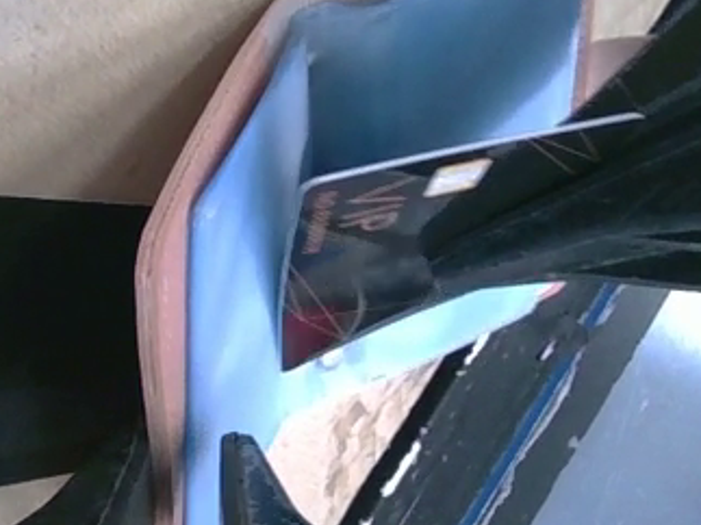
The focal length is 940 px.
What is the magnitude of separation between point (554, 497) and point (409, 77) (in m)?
0.23

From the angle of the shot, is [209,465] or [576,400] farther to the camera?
[576,400]

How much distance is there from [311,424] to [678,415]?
0.945ft

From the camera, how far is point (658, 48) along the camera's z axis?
0.15 meters

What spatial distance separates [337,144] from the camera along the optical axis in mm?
184

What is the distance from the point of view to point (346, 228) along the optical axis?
6.51 inches

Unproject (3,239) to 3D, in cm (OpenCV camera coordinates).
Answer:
(-5.5, -0.4, 14.2)

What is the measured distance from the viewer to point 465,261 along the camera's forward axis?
0.18 metres

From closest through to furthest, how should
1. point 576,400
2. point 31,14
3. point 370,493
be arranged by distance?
point 31,14
point 370,493
point 576,400

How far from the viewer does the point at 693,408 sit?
0.48 m

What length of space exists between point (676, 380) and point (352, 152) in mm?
305

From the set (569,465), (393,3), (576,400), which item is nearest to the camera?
(393,3)

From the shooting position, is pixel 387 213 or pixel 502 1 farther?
pixel 502 1

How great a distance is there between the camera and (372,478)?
0.27 metres

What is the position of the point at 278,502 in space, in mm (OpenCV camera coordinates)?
(-9, 28, 107)

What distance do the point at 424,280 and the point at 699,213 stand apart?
2.14 inches

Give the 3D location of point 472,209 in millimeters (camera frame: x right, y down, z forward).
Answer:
(21, -9, 171)

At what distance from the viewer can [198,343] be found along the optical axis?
0.14 metres

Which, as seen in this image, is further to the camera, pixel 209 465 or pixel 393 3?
pixel 393 3

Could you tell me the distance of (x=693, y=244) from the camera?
16.9 centimetres

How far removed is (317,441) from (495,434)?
93mm

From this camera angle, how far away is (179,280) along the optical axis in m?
0.13

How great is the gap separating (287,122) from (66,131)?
0.04 m
